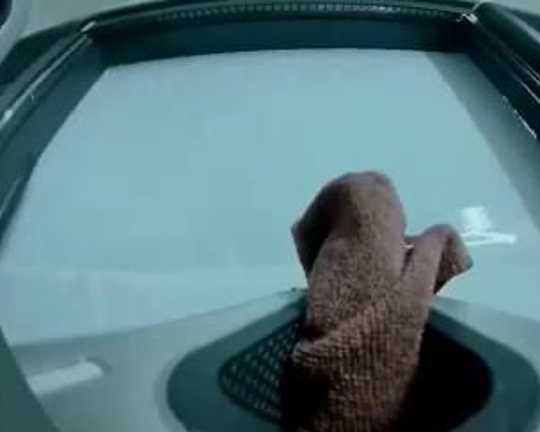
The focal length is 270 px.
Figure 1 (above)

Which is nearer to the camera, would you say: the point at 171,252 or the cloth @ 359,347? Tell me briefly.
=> Pretty sure it's the cloth @ 359,347.
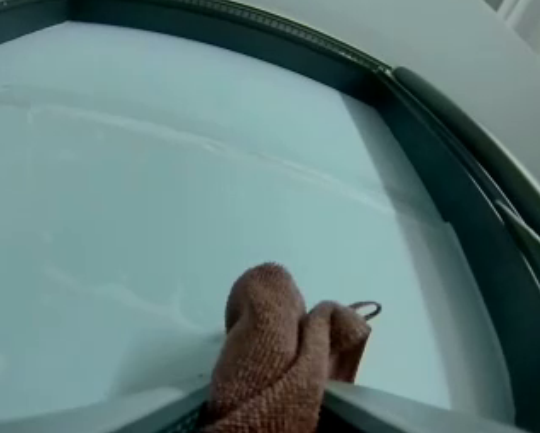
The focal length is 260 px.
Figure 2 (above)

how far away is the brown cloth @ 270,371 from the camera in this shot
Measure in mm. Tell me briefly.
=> Maybe 71 millimetres.
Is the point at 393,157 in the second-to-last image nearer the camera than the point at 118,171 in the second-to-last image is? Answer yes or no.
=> yes
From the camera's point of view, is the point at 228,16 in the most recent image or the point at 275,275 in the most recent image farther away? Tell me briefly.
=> That's the point at 228,16 in the most recent image.
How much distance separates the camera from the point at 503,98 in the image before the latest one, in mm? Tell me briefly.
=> Around 292 millimetres.
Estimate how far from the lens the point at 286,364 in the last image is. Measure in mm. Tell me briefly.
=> I'd say 73 millimetres.
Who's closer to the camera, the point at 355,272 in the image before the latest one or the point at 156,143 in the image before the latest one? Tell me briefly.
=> Pretty sure it's the point at 355,272 in the image before the latest one.
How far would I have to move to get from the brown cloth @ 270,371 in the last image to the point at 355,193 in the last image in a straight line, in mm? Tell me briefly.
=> Somewhere around 215 millimetres.
